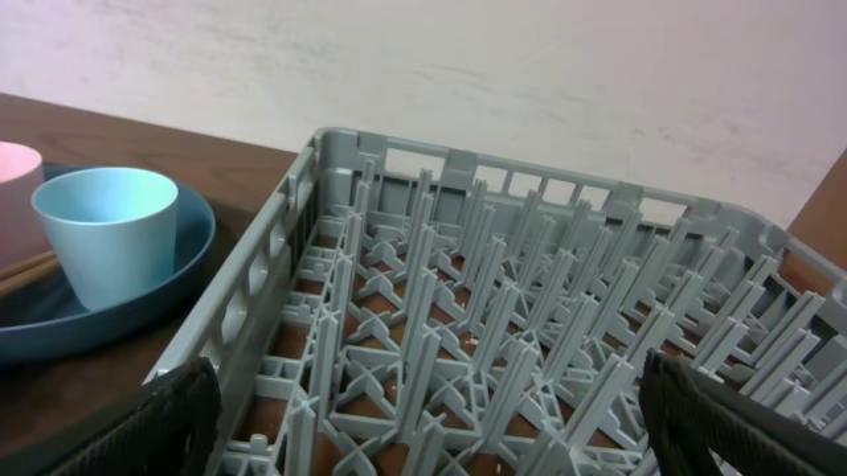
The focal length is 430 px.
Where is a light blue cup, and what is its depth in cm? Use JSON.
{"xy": [103, 206], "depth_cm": 29.2}
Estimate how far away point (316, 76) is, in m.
0.55
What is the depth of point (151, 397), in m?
0.08
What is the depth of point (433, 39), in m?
0.52
